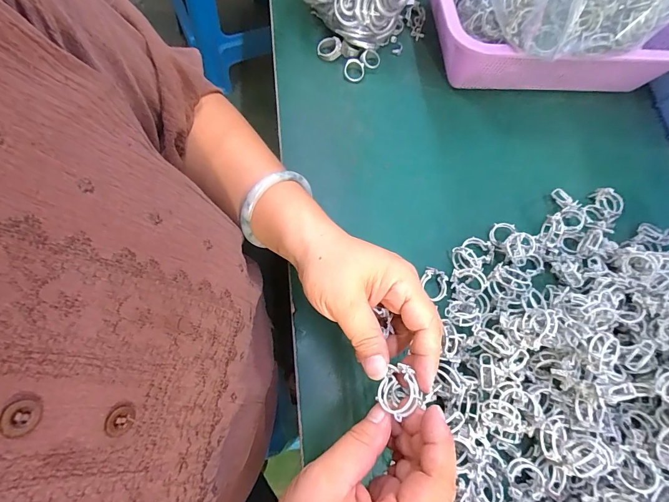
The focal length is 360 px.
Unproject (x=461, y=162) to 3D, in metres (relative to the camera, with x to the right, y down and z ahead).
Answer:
(0.139, -0.097, 0.390)

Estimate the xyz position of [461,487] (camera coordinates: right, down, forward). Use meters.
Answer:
(0.092, 0.171, 0.258)

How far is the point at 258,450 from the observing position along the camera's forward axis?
339 mm

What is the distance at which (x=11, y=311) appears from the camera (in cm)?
13.4

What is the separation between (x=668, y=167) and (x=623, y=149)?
5.4 centimetres

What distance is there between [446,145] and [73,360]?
37.5 centimetres

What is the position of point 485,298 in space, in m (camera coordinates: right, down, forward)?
(0.140, 0.044, 0.330)

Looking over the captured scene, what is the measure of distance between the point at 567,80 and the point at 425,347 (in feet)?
1.288

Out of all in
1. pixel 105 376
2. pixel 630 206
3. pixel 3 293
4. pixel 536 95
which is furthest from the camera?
pixel 536 95

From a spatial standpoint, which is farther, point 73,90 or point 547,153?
point 547,153

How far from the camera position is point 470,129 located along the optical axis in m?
0.403

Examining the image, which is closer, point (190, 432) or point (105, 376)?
point (105, 376)

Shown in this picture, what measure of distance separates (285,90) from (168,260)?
0.285 meters

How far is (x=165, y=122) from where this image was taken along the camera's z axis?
0.852ft

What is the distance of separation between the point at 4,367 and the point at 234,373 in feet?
0.388

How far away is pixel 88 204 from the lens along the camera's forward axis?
160 millimetres

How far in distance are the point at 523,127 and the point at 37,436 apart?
19.25 inches

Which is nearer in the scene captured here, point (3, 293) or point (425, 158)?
point (3, 293)

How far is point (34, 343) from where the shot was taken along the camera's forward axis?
138 millimetres

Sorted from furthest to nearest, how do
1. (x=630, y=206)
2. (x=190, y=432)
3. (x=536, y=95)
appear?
1. (x=536, y=95)
2. (x=630, y=206)
3. (x=190, y=432)

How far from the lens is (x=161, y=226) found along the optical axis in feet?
0.612

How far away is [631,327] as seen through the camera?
306 mm

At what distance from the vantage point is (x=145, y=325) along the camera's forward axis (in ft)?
0.565
